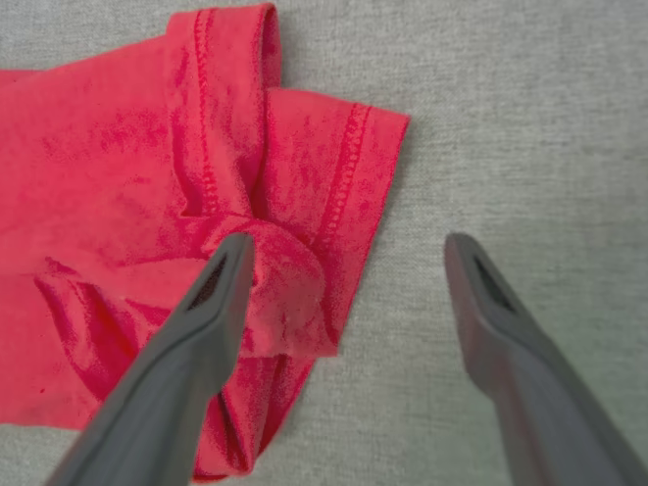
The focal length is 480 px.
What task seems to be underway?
Picking up or folding clothing

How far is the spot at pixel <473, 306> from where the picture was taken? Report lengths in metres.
Close to 0.086 m.

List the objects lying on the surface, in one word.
Garment

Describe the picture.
A crumpled red garment with stitched hems lies on a grey fabric surface, with two dark gripper fingers reaching in from the bottom.

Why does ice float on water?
Ice is less dense than liquid water because water expands when it freezes.

